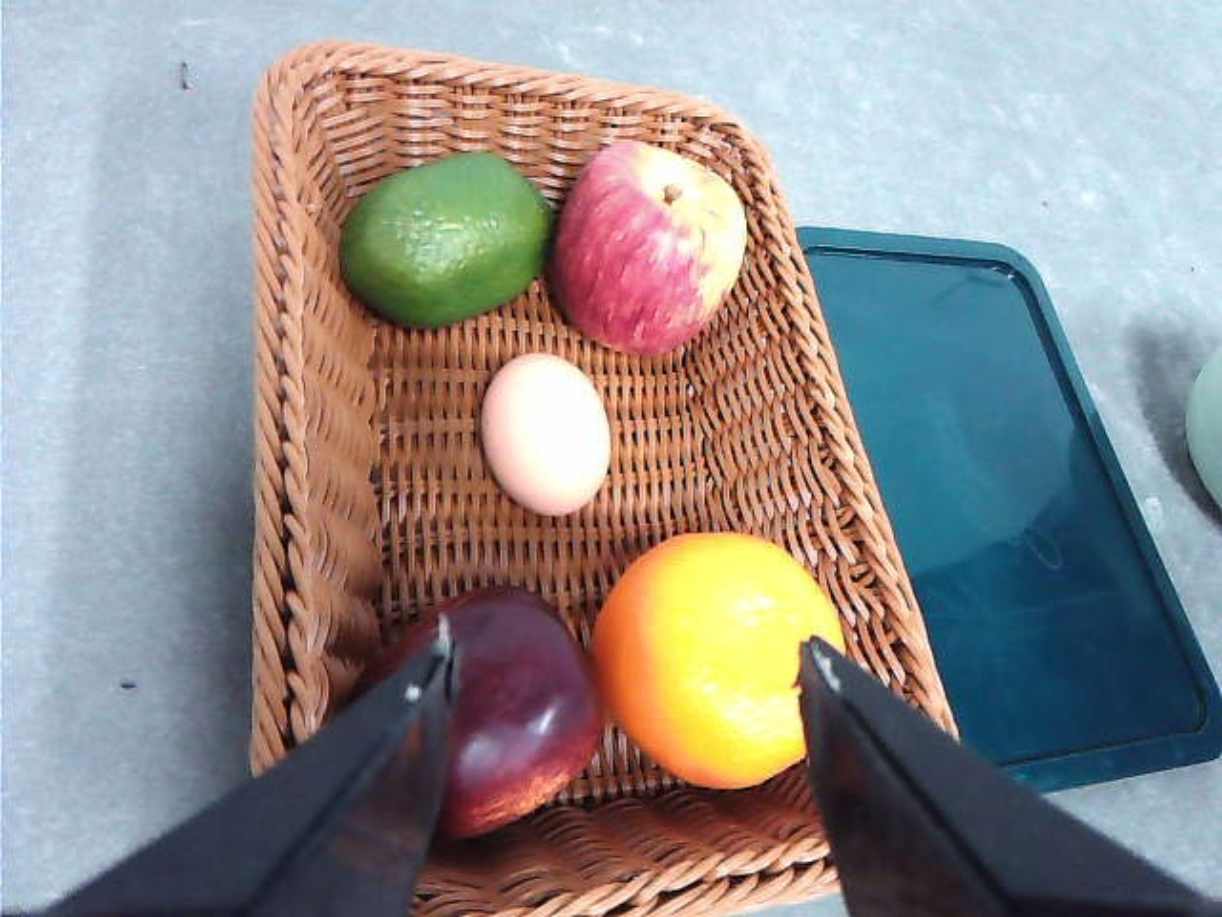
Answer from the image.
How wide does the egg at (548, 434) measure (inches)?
Somewhere near 1.7 inches.

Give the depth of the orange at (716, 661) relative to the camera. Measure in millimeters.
Somewhere near 247 millimeters.

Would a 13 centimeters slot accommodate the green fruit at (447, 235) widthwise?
Yep.

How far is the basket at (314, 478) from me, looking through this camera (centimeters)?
The basket at (314, 478) sits about 24.4 centimeters away.

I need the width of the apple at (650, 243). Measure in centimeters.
Just about 6.9 centimeters.

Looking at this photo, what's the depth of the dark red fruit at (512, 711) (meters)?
Close to 0.222 meters.

